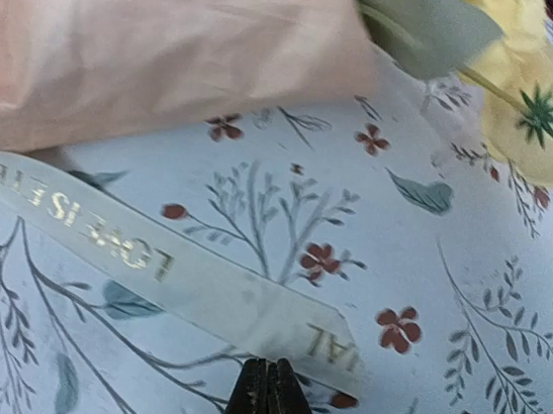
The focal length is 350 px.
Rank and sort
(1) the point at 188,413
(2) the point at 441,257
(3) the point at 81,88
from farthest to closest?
(2) the point at 441,257
(1) the point at 188,413
(3) the point at 81,88

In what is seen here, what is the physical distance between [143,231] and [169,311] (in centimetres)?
2.7

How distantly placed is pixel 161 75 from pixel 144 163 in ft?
0.17

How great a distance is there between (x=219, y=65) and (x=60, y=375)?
108 mm

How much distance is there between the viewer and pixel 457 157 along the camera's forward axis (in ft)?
0.41

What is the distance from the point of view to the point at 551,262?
0.383ft

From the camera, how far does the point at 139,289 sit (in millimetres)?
101

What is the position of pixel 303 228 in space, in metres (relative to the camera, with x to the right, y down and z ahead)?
(0.009, 0.007, 0.112)

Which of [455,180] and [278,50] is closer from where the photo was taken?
[278,50]

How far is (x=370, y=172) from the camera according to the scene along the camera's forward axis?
0.392 feet

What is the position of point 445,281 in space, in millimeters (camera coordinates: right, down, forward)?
(60, 27, 111)

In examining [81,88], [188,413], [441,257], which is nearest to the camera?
[81,88]

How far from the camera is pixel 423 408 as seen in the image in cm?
9.7

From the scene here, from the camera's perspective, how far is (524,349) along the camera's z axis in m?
0.10

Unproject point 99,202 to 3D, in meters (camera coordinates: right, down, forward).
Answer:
(-0.061, -0.001, 0.107)

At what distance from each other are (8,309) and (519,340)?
0.631 feet

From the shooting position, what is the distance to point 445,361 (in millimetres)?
103

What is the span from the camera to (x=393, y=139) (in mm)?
124

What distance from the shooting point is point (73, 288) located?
3.88 inches

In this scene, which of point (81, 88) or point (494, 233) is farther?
point (494, 233)

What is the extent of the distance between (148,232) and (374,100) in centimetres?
9.8

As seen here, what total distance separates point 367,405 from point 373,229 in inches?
2.33
